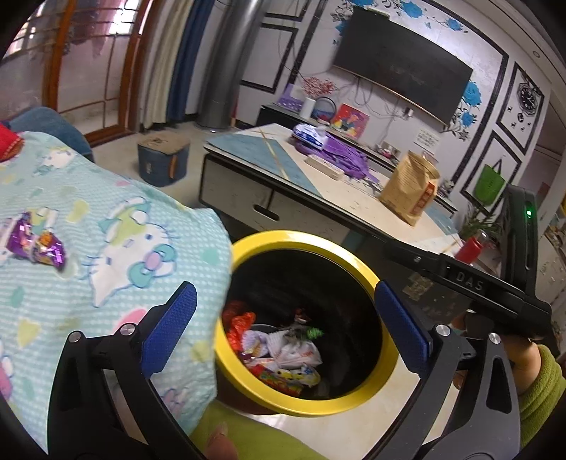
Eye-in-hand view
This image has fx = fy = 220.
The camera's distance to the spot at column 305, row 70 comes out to 1772 mm.
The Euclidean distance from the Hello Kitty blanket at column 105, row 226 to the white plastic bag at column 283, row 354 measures 369 mm.
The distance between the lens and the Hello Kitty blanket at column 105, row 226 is 167 mm.
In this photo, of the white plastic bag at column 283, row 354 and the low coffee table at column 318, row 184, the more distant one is the low coffee table.
